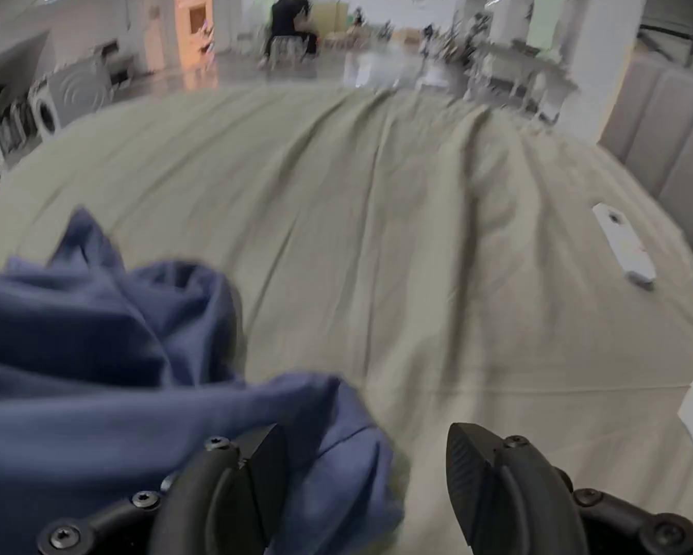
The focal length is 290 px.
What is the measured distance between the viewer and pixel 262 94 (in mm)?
571

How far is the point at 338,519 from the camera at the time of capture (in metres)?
0.100

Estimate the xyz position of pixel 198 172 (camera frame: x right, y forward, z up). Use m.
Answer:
(-0.179, 0.313, 0.129)

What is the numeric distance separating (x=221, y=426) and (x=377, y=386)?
0.085 metres

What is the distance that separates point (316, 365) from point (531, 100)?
4.311m

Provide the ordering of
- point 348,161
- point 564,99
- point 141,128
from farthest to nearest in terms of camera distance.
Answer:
point 564,99
point 141,128
point 348,161

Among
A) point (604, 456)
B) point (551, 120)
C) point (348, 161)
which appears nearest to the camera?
point (604, 456)

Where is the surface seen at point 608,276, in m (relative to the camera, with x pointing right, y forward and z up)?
(0.267, 0.220, 0.008)

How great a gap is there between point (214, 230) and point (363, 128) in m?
0.283

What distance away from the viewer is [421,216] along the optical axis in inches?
10.10

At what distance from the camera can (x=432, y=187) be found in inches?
11.52

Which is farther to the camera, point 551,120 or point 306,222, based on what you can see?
point 551,120

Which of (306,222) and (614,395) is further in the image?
(306,222)

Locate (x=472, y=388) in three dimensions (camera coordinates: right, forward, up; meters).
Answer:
(0.073, 0.151, -0.064)

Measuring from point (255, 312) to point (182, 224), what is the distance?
134mm

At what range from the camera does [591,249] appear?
9.61 inches

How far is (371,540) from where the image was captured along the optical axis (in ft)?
0.330

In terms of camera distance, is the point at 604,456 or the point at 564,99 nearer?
the point at 604,456

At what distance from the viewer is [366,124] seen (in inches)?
16.59

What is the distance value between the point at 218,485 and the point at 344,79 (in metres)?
3.713

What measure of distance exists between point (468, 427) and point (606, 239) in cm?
33.6

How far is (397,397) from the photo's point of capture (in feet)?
0.485

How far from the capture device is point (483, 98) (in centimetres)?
283.5
